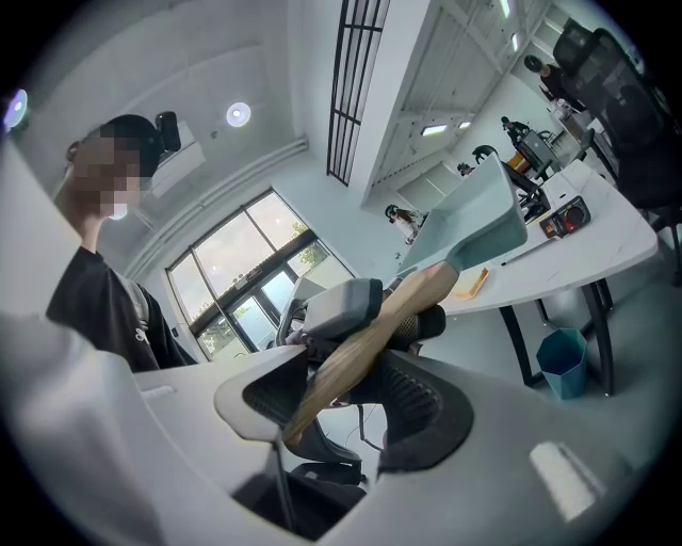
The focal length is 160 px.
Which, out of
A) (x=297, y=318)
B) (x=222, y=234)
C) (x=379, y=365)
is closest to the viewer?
(x=379, y=365)

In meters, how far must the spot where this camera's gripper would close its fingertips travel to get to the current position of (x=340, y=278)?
3.194

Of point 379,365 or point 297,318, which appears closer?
point 379,365

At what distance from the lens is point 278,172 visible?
3566 millimetres

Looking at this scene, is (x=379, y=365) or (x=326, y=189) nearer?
(x=379, y=365)

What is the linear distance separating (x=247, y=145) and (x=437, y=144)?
5.034m

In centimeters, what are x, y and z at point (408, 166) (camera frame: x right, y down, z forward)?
(187.5, -295.7, 393.7)

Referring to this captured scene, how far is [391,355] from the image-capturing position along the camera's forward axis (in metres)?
0.081

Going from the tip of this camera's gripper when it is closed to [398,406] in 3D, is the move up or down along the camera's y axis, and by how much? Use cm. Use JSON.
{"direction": "down", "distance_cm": 2.2}

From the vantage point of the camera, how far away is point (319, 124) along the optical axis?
105.66 inches

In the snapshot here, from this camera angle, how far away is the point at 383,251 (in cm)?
323.8

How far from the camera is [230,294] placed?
283.4cm

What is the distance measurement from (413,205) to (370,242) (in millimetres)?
1655

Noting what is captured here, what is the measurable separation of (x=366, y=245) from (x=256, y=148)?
3.304m

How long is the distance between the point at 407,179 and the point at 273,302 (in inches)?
175.71

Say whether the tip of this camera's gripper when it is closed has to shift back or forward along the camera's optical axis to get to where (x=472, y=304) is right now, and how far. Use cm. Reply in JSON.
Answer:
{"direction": "forward", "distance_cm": 30.2}

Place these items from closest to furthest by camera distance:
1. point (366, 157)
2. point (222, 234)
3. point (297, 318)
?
1. point (297, 318)
2. point (366, 157)
3. point (222, 234)

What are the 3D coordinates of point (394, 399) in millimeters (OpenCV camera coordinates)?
(29, 72, 74)

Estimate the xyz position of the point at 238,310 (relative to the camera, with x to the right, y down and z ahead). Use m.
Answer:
(-2.086, 0.804, 2.831)

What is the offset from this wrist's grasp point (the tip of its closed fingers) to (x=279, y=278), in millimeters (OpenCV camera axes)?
(-1267, 114, 3012)

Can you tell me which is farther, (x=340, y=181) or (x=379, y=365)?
(x=340, y=181)

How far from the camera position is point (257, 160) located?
2985mm

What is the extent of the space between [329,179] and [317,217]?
1109 mm

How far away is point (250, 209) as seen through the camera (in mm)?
3459

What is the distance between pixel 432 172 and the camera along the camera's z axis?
402.9 centimetres

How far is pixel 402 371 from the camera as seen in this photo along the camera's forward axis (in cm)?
6.8

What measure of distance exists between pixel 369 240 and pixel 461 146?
4.445m
